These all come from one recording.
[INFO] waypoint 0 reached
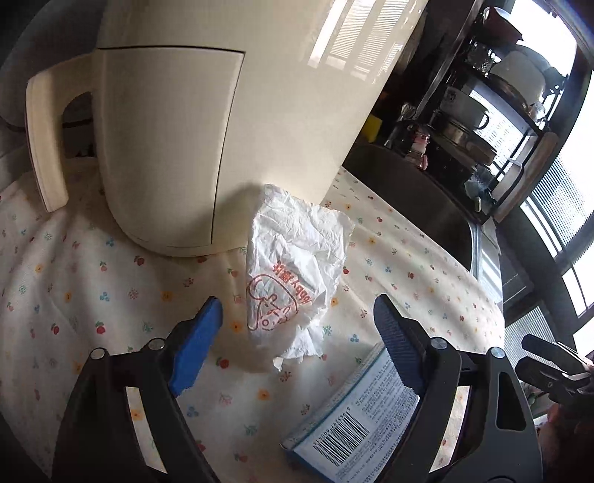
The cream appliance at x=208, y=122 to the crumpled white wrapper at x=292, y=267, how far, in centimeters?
roughly 8.2 centimeters

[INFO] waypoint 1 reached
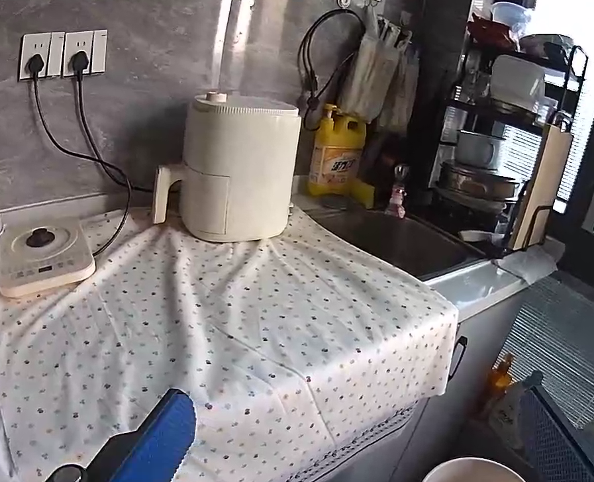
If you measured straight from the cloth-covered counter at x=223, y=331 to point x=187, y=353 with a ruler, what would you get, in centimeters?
Looks like 6.9 centimeters.

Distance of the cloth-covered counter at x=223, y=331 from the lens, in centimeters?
It's 52.6 centimeters away.

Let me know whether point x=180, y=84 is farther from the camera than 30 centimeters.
yep

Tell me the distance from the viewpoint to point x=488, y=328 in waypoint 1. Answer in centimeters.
The camera is 82.4 centimeters from point x=488, y=328 in waypoint 1.

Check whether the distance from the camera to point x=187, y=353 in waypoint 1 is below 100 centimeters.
yep

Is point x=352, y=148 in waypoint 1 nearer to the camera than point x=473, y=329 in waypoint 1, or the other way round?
It's point x=473, y=329 in waypoint 1.

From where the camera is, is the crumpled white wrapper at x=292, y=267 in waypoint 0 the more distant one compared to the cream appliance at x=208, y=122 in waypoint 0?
yep

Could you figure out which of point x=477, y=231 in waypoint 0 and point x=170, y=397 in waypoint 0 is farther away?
My answer is point x=477, y=231 in waypoint 0.

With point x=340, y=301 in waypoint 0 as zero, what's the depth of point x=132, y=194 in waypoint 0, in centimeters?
Looks like -7.6 centimeters.

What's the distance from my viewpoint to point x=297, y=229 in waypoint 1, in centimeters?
Its depth is about 84.8 centimeters.

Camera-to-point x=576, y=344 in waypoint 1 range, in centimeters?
Somewhere near 91.8 centimeters.

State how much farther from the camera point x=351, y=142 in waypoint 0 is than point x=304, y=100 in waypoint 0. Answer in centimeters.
7.6 centimeters behind.

